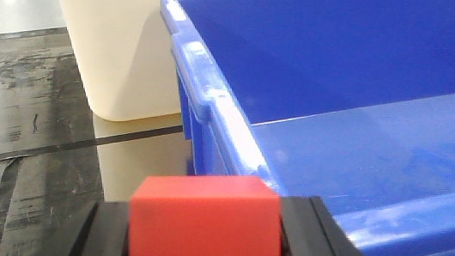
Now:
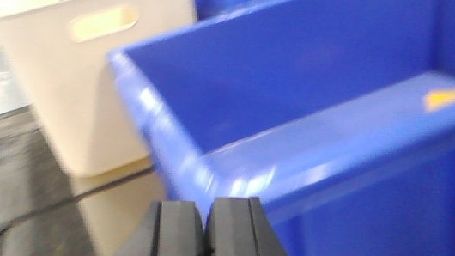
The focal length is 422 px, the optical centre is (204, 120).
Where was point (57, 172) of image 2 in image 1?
[81, 107]
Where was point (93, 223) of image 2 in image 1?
[111, 174]
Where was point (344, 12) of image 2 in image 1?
[425, 6]
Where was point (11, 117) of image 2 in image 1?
[40, 36]
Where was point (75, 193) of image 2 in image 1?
[96, 135]
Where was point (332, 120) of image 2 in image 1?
[380, 120]
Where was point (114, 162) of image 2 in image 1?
[141, 113]
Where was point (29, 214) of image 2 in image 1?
[45, 148]
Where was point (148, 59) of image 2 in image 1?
[202, 14]
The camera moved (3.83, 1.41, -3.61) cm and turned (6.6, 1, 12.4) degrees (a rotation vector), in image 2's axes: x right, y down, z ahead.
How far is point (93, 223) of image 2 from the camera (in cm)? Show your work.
Match in image 1: (111, 174)
Lens distortion: small
Without the rotation = (111, 174) rotated by (-6.6, -1, -12.4) degrees = (120, 245)
Shift in x = 120 − 93 = 27 px
Pixels from centre = 120 − 204 = -84 px
Depth = (focal length × move right − pixels from centre × move ahead) / shift = (422 × 3.83 − (-84) × (-3.61)) / 27 = (1616.26 − 303.24) / 27 = 1313.02 / 27 = 48.6 cm
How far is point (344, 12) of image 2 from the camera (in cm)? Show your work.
Match in image 1: (425, 6)
Lens distortion: small
Without the rotation = (425, 6) rotated by (-6.6, -1, -12.4) degrees = (386, 15)
Shift in x = 386 − 344 = 42 px
Pixels from centre = 386 − 204 = 182 px
Depth = (focal length × move right − pixels from centre × move ahead) / shift = (422 × 3.83 − 182 × (-3.61)) / 42 = (1616.26 − (-657.02)) / 42 = 2273.28 / 42 = 54.1 cm
